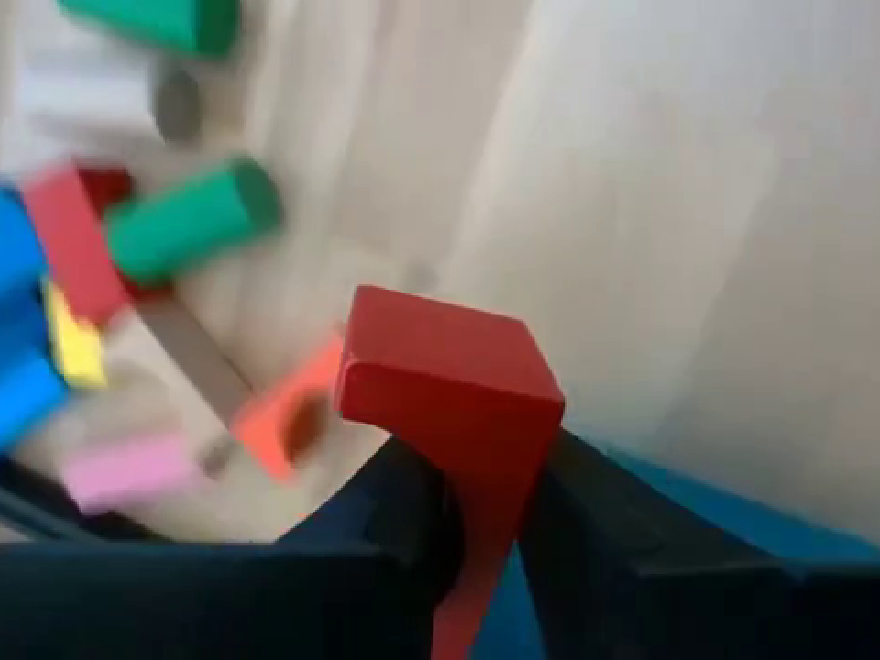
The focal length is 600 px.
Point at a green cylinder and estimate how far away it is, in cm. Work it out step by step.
Pixel: (167, 230)
Edge pixels: (112, 255), (274, 190)
Apparent size = sqrt((274 - 112)**2 + (255 - 190)**2) = 175 px
Actual size ~ 6.6 cm
Distance from the camera = focal length * actual size / apparent size = 600 * 6.6 / 175 = 22.6 cm
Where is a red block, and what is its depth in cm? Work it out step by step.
Pixel: (68, 195)
Edge pixels: (67, 162), (120, 309)
Apparent size = sqrt((120 - 67)**2 + (309 - 162)**2) = 156 px
Actual size ~ 5.9 cm
Distance from the camera = focal length * actual size / apparent size = 600 * 5.9 / 156 = 22.7 cm
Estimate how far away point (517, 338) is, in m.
0.094
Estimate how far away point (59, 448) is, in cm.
28.5
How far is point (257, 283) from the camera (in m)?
0.245
